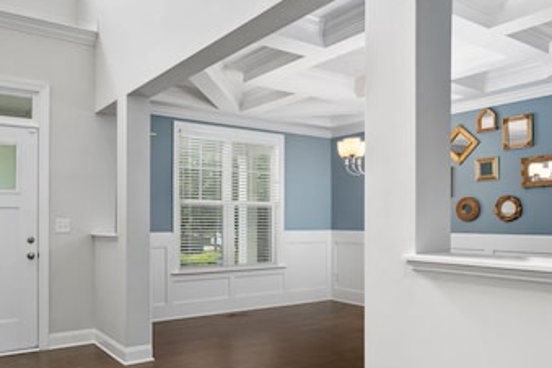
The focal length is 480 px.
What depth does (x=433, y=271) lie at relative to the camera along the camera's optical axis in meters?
1.63

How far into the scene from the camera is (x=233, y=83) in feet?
17.7

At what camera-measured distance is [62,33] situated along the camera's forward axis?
169 inches

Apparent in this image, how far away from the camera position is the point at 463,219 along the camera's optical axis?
5.60 m

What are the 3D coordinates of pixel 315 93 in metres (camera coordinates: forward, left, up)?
(5.15, -0.38, 0.93)

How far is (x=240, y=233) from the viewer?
617 centimetres

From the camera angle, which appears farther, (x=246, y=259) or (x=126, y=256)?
(x=246, y=259)

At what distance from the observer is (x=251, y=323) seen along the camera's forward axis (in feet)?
17.4

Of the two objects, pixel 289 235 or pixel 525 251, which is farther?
pixel 289 235

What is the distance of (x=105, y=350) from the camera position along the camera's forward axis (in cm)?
400

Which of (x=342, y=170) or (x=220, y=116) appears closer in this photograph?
(x=220, y=116)

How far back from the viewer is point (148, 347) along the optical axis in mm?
3791

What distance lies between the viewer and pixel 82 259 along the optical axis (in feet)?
14.1

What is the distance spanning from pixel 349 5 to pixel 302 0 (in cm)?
142

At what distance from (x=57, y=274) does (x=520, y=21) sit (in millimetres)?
4237

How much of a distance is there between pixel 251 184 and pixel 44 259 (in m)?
2.95

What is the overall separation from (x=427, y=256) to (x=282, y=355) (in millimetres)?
2760

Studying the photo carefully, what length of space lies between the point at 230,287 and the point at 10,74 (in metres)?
3.42

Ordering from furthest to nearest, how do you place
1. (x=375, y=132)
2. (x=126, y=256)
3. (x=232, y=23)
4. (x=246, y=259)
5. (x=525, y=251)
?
(x=246, y=259) → (x=525, y=251) → (x=126, y=256) → (x=232, y=23) → (x=375, y=132)

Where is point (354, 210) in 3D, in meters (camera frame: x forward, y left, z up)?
(6.73, -1.04, -0.39)

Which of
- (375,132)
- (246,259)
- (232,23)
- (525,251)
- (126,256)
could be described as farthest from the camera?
(246,259)

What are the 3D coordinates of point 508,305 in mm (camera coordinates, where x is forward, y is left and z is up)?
(1449, -667, -359)

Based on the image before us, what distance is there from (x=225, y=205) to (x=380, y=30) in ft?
14.4
